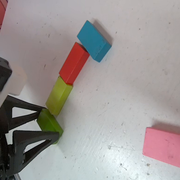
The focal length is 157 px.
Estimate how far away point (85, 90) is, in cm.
25.5
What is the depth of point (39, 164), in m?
0.313
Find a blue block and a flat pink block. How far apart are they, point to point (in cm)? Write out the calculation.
Blue block: pixel (93, 41), depth: about 23.5 cm
Flat pink block: pixel (178, 154), depth: about 15.2 cm
Gap in the image plane: about 15.7 cm
Depth gap = 23.5 - 15.2 = 8.3 cm
Straight-line distance = sqrt(gap in the image plane^2 + depth gap^2) = sqrt(15.7^2 + 8.3^2) = 17.8 cm
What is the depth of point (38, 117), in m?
0.303
